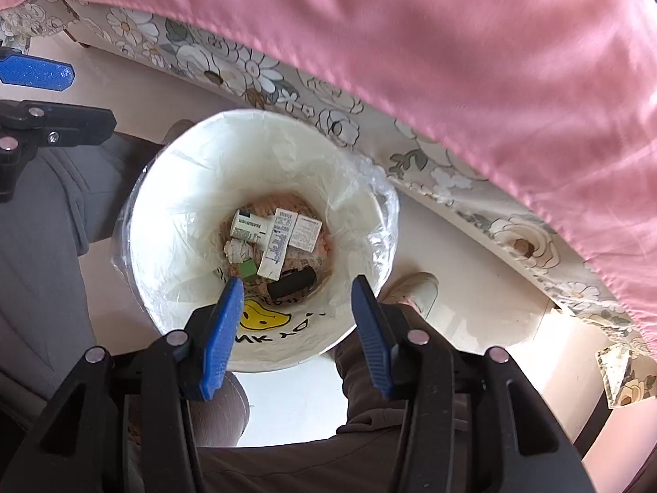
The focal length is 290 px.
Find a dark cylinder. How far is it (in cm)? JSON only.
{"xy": [292, 280], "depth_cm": 48.6}
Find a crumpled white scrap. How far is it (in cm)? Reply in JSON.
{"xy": [237, 250], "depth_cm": 49.2}
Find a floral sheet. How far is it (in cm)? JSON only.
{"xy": [225, 65], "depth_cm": 24.7}
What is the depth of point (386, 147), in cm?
24.0
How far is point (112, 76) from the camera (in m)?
0.607
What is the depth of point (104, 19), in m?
0.231
